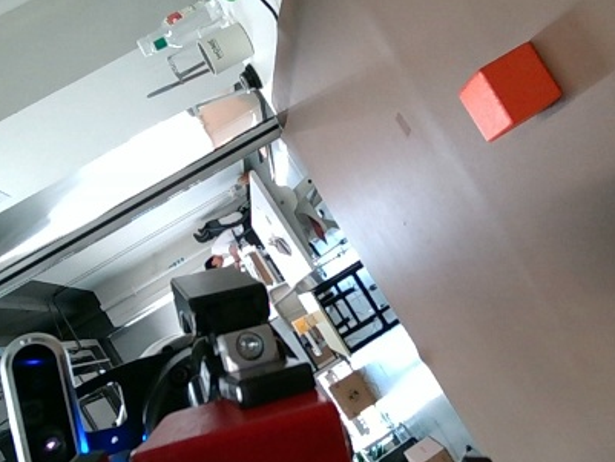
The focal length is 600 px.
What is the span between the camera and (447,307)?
3.306 feet

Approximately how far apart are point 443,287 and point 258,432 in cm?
82.5

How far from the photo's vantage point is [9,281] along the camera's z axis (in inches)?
50.35

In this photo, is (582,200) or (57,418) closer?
(57,418)

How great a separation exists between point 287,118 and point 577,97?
3.168 feet

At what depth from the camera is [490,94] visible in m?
0.45

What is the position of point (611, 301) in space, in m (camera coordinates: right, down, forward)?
(0.282, 0.065, 0.536)

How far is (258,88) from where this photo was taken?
57.58 inches

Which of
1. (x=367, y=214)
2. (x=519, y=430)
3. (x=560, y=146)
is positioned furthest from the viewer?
(x=367, y=214)

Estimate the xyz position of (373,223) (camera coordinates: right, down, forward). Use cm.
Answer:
(13.0, -1.4, 116.2)

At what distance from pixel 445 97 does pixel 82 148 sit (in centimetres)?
295.2

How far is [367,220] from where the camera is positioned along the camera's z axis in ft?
3.91

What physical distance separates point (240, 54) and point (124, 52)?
5.387ft

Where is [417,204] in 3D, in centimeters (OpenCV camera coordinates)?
(16.4, -3.8, 87.8)

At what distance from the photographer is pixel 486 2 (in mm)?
475

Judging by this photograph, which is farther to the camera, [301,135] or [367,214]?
[301,135]

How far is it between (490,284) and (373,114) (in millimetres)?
286

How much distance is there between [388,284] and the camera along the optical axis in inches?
52.06

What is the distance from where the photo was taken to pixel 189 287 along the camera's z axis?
10.52 inches

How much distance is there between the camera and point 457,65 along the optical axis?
567 millimetres

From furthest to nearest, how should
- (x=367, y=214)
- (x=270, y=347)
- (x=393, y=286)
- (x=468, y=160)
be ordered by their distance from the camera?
(x=393, y=286) > (x=367, y=214) > (x=468, y=160) > (x=270, y=347)

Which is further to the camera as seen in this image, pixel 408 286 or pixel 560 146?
pixel 408 286

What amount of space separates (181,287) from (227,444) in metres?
0.10
